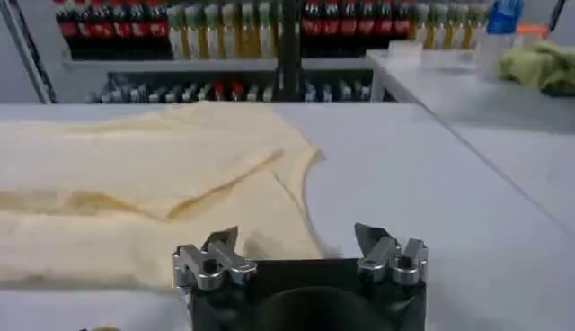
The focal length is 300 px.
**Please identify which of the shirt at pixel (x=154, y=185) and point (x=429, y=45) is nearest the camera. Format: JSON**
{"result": "shirt at pixel (x=154, y=185)"}

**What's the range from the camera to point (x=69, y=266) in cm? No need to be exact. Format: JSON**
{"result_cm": 22}

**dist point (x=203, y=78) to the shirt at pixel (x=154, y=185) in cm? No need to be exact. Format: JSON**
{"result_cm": 127}

